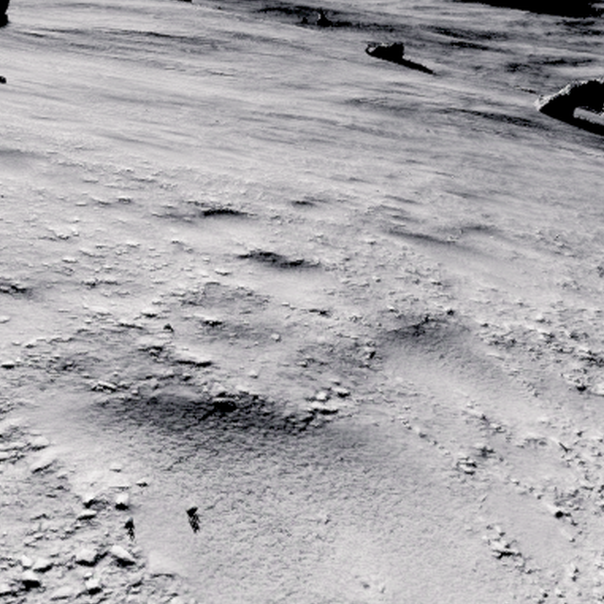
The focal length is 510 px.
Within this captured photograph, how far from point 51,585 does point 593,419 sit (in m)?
2.89

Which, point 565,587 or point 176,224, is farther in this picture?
point 176,224

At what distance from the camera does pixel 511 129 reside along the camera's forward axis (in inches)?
863

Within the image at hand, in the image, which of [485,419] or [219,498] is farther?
[485,419]

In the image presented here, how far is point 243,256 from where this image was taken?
12.2 feet

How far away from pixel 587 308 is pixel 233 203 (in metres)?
3.47

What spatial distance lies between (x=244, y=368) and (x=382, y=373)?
31.7 inches

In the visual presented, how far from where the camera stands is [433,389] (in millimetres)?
2810

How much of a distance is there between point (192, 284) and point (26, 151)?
300cm

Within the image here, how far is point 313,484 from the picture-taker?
186 centimetres

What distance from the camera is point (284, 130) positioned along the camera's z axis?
478 inches

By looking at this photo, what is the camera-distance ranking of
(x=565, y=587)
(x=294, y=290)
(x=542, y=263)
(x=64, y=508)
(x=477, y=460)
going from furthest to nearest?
(x=542, y=263)
(x=294, y=290)
(x=477, y=460)
(x=565, y=587)
(x=64, y=508)

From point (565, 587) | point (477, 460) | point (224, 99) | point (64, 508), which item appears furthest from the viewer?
point (224, 99)

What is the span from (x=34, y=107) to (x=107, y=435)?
25.3ft

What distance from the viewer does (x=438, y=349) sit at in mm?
3260

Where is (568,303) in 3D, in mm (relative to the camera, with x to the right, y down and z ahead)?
(2441, -2, 4983)

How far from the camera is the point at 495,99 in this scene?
3126 centimetres

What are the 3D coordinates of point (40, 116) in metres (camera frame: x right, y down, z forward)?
(-3.78, -2.68, 6.86)

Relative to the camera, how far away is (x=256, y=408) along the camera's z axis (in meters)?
2.15

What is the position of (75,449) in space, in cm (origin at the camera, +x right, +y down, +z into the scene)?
(-74, 48, 161)

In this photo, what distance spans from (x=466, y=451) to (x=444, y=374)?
0.65m

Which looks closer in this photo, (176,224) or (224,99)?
(176,224)

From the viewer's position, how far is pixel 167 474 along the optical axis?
1.65 metres
